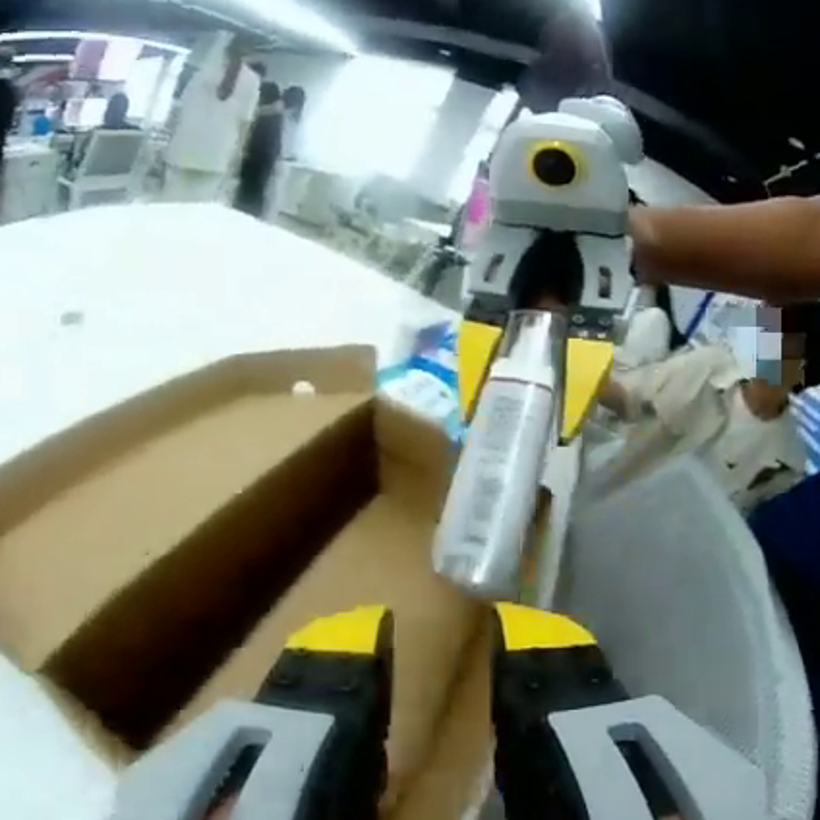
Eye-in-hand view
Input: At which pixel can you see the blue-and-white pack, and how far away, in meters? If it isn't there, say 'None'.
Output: <426, 383>, 0.477 metres
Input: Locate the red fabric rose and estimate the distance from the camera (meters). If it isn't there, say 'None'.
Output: None
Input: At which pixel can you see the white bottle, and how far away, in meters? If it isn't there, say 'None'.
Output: <494, 490>, 0.134 metres
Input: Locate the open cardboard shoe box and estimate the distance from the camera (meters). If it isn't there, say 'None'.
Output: <157, 451>, 0.241 metres
